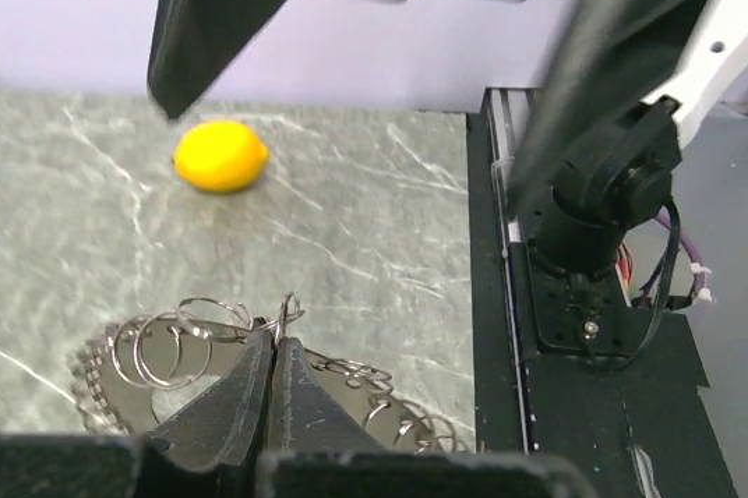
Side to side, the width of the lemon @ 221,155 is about 8.2 centimeters.
